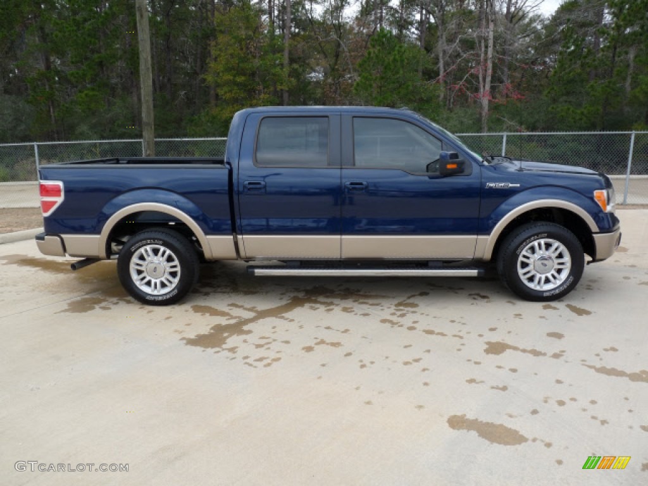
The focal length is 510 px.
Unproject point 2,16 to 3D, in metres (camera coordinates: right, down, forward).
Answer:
(-16.24, -11.44, 25.55)

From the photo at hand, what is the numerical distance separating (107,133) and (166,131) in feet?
12.6

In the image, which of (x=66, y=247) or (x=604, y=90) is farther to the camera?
(x=604, y=90)

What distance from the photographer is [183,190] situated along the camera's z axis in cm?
508

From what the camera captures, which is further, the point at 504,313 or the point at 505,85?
the point at 505,85

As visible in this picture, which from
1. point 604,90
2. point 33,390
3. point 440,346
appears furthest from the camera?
point 604,90

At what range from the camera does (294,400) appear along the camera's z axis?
11.2 feet

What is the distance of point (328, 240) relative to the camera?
5.14 m

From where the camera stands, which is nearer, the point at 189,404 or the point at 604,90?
the point at 189,404

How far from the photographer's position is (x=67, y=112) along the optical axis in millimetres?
27062

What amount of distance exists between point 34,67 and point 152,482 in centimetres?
3397

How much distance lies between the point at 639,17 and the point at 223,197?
64.5 ft

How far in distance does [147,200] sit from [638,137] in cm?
1894

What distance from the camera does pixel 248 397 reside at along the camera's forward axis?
11.4 ft

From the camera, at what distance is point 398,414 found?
323 centimetres

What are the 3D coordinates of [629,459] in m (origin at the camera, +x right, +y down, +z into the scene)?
(1.67, 1.18, 2.76)

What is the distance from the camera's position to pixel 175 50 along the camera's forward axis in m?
37.6

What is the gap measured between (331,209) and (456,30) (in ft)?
81.6

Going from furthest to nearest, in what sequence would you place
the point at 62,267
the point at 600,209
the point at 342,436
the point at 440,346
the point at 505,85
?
the point at 505,85 → the point at 62,267 → the point at 600,209 → the point at 440,346 → the point at 342,436

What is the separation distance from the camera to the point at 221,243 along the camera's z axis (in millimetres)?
5176

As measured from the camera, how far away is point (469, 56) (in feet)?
91.1

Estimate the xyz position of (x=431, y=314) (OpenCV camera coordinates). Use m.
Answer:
(1.07, 0.71, 5.01)

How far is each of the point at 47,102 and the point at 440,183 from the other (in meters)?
28.6
